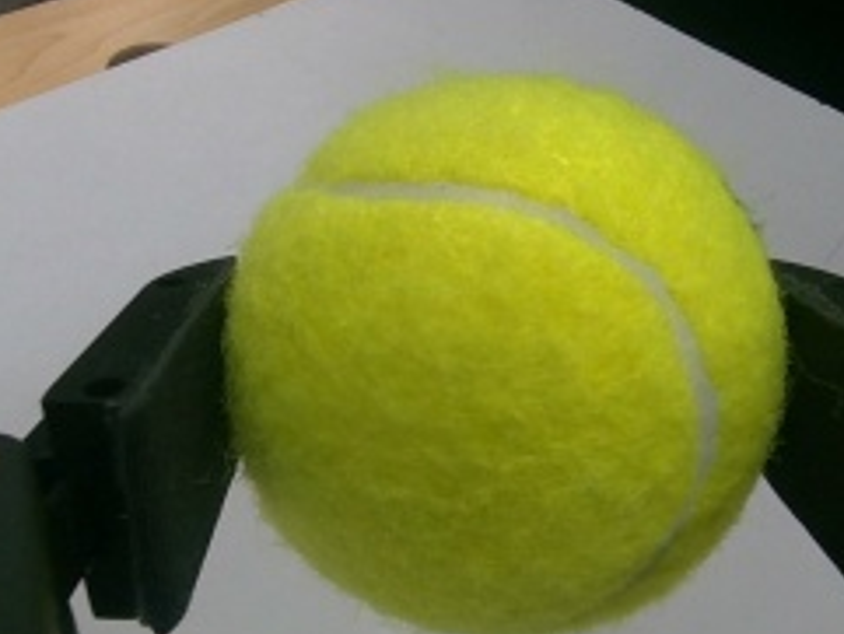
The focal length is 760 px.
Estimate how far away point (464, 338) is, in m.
0.077
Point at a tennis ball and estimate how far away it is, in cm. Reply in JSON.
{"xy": [509, 324], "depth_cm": 7.6}
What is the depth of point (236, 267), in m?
0.099
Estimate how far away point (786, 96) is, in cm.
43.4
